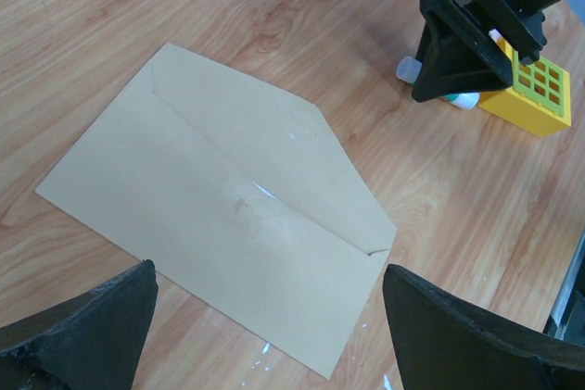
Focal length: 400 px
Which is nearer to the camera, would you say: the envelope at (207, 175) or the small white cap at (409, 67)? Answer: envelope
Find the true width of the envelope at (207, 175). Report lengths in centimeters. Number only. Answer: 22.0
